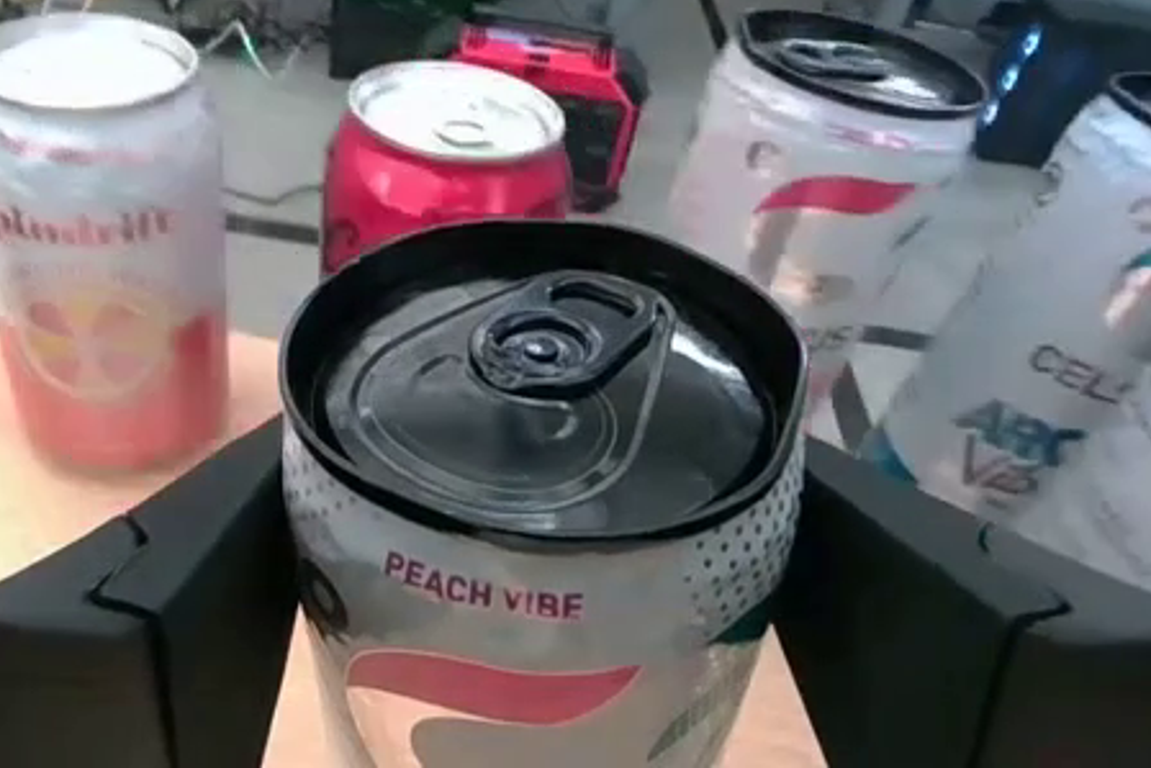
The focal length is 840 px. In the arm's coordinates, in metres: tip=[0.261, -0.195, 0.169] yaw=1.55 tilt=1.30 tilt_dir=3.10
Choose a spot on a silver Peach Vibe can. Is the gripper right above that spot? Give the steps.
Silver Peach Vibe can: at (535, 514)
Going straight down, the gripper lands at: (533, 451)
Gap right in the picture ≈ -0.005 m
Gap up in the picture ≈ -0.028 m
Picture right, in the arm's axes = (cos(yaw), sin(yaw)) = (cos(1.55), sin(1.55)) = (0.021, 1.000)
Picture up, in the arm's axes = (-sin(yaw), cos(yaw)) = (-1.000, 0.021)
Move = gap right × picture right + gap up × picture up = -0.005 × (0.021, 1.000) + (-0.028) × (-1.000, 0.021) = (0.028, -0.006) m
Goal = tip + move = (0.261, -0.195) + (0.028, -0.006) = (0.289, -0.201) m
Length of the move = √(0.028² + (-0.006)²) = 0.029 m
Lined up (within 0.02 m)? 0.029 ≥ 0.02, so no
